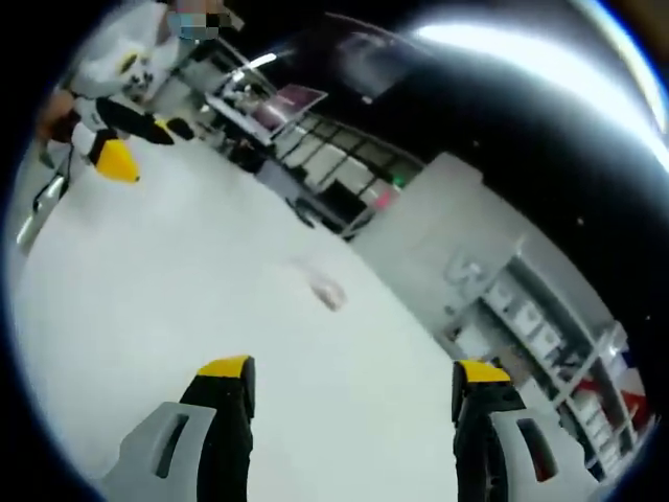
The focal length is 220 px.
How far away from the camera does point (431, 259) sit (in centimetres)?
271.5

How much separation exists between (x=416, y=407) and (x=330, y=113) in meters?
5.933

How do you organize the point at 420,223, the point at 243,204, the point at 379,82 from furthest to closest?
the point at 420,223
the point at 379,82
the point at 243,204

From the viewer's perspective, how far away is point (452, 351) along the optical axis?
6.474 ft

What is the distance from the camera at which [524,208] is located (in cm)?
226.8

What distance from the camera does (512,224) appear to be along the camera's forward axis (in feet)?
7.727

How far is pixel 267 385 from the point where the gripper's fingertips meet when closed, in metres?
0.093

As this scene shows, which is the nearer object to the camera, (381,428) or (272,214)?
(381,428)

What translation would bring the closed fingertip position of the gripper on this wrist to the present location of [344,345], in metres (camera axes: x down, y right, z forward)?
(0.070, -0.017, 0.181)

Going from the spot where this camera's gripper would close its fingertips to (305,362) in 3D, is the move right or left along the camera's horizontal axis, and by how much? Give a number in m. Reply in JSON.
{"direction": "left", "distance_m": 0.056}

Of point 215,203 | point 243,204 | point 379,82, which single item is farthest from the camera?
point 379,82

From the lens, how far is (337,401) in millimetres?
195

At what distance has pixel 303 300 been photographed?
0.327 meters

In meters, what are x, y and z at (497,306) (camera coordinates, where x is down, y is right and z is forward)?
(0.464, 1.473, 1.810)

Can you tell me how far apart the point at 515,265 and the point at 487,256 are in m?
0.534

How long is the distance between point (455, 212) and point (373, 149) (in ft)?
7.893

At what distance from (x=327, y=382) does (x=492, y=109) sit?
9.186 feet

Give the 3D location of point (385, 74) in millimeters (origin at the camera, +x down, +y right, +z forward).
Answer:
(-598, 119, 523)

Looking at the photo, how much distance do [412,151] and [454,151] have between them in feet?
3.038

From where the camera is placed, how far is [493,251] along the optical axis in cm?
240.8

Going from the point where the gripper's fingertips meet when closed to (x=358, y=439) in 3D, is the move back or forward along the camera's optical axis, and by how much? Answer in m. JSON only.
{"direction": "forward", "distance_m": 0.034}

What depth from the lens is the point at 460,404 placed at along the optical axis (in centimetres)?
7.5

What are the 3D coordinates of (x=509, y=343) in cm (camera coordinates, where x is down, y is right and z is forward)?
(100.6, 194.5, 201.7)

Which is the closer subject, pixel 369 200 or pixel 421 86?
pixel 421 86

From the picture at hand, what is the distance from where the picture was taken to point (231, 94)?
3.058 meters

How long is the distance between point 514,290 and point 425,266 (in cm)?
122.0
